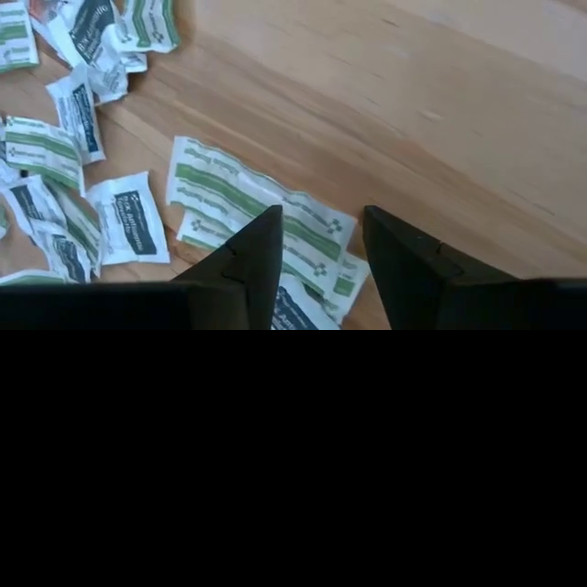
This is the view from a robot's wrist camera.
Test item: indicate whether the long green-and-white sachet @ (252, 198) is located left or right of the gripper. Left
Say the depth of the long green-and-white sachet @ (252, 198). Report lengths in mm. 126 millimetres
